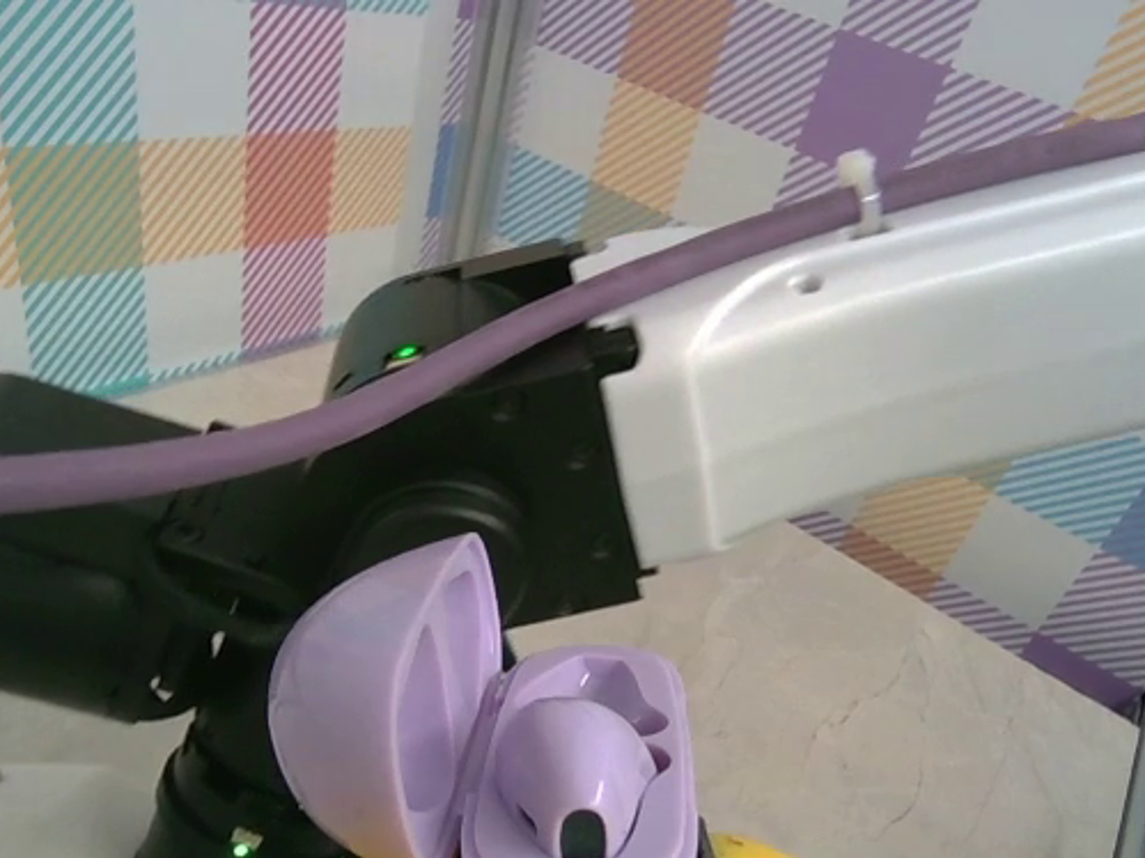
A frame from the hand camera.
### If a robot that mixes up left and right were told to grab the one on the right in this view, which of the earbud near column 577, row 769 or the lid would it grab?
the lid

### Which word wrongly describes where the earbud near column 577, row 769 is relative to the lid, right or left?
left

